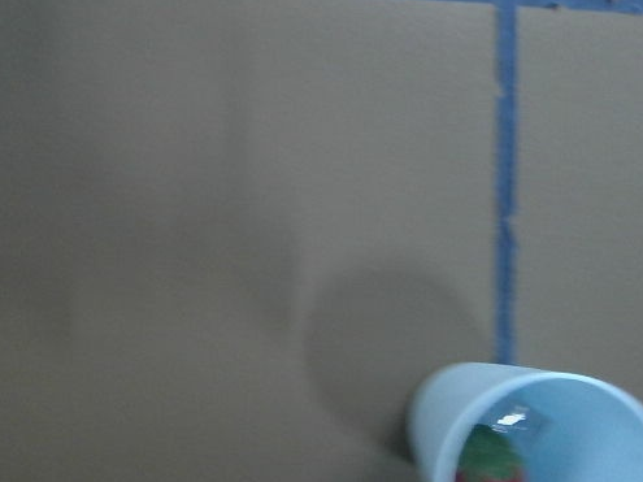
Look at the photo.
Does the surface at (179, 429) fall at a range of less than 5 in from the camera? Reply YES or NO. NO
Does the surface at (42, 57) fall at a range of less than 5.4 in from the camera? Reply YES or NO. NO
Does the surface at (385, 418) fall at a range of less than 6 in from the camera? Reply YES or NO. NO
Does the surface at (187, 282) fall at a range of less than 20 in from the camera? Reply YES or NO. YES
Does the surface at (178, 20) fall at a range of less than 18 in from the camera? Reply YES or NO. YES
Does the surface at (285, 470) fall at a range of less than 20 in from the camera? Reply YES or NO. YES
